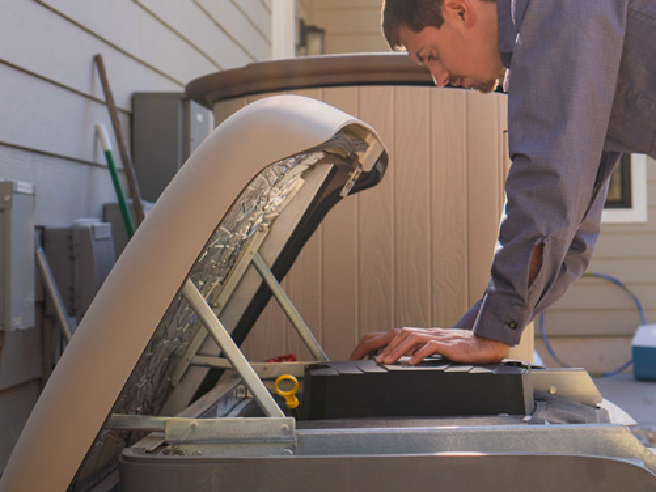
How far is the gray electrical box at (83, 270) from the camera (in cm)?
239.8
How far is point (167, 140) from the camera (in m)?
3.154
